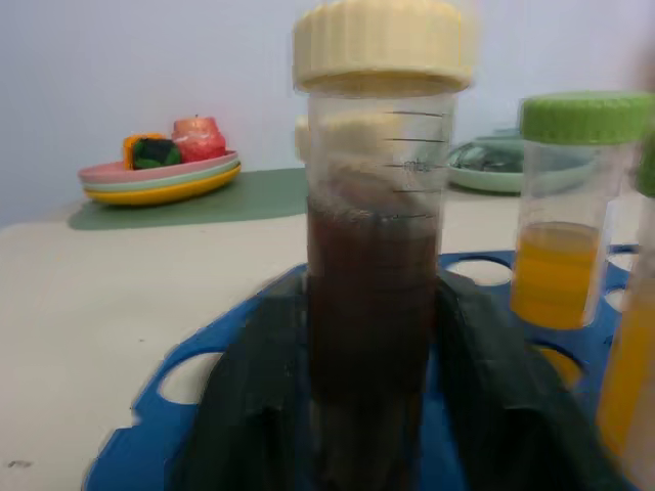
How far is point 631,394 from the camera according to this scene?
9.4 cm

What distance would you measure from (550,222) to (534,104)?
36mm

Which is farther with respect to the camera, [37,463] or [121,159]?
[121,159]

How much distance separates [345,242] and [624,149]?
87 mm

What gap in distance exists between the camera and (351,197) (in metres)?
0.072

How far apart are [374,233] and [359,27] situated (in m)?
0.033

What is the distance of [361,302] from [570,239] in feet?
0.285

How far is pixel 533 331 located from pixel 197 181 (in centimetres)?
40.5

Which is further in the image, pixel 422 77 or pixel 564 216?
pixel 564 216

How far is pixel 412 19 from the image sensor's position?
62mm

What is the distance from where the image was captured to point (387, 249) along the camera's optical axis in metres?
0.073

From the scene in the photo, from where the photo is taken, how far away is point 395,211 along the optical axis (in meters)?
0.072

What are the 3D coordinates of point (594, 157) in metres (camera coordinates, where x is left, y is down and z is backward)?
(-0.072, -0.025, -0.110)

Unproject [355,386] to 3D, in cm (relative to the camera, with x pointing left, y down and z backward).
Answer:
(-0.6, 2.7, -8.0)

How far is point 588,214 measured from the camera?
0.398 ft

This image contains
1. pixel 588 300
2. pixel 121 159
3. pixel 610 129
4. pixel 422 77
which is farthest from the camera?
pixel 121 159

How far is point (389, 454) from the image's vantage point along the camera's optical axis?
0.084m

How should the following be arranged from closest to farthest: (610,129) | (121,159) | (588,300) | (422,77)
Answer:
(422,77) < (610,129) < (588,300) < (121,159)

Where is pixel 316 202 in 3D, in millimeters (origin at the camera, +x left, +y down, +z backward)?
(2, -9, -77)

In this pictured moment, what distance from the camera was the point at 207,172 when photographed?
1.545 ft

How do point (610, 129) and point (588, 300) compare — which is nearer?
point (610, 129)

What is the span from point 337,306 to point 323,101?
3.8 centimetres

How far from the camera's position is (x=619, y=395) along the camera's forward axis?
0.098m
